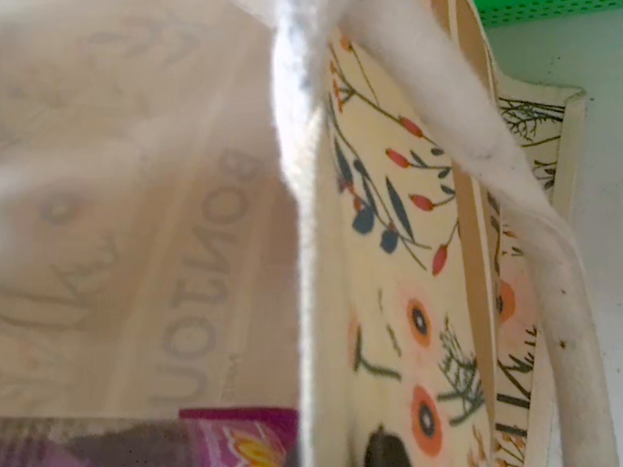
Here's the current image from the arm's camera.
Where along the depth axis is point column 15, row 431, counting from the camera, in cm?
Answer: Around 14.3 cm.
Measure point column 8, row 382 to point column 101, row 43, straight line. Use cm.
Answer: Roughly 13.3 cm.
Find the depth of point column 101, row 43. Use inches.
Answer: Estimated at 9.1 in.
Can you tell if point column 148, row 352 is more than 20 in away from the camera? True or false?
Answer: False.
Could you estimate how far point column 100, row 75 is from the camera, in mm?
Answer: About 239 mm from the camera.
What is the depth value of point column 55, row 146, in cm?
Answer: About 24.2 cm.
